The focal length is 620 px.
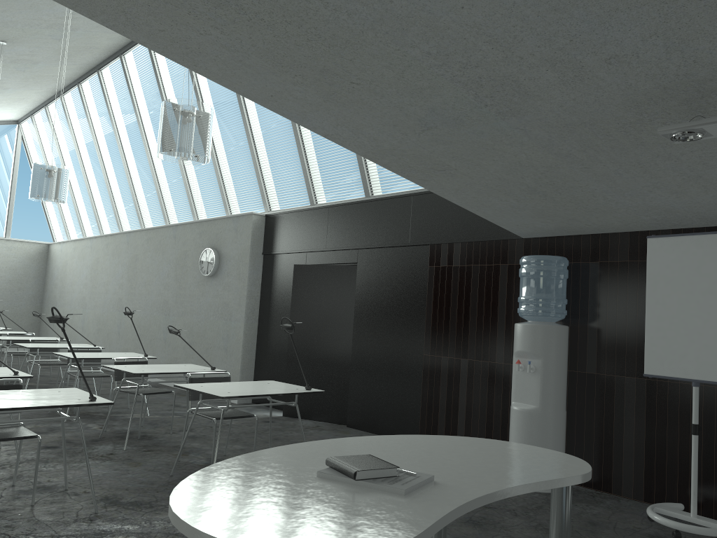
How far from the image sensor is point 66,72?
36.2 feet

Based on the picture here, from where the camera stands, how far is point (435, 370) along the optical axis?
19.7 ft

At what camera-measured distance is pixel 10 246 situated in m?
14.1

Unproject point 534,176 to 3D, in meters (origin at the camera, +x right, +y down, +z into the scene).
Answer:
(1.13, -0.59, 3.98)

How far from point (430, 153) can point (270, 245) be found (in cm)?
468

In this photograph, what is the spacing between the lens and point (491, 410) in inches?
217

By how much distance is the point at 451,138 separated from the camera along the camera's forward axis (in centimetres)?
362

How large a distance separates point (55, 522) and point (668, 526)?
362 cm

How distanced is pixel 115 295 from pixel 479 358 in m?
8.02

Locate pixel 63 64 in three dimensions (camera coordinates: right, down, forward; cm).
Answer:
(-499, -346, 1049)

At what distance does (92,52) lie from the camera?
1012cm

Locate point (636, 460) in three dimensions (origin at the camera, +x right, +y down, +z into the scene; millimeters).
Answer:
(2046, 1411, 4576)

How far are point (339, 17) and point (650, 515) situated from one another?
3.51 meters

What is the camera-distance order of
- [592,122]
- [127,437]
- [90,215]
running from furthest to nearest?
1. [90,215]
2. [127,437]
3. [592,122]

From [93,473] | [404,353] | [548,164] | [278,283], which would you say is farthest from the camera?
[278,283]

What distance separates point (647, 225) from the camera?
456cm

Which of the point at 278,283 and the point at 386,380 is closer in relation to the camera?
the point at 386,380

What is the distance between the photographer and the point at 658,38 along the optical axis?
7.87 feet

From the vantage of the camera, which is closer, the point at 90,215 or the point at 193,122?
the point at 193,122

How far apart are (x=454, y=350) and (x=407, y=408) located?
0.86 m

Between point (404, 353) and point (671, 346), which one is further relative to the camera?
point (404, 353)

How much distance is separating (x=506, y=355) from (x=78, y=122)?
10213 millimetres

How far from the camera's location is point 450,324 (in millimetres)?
5924
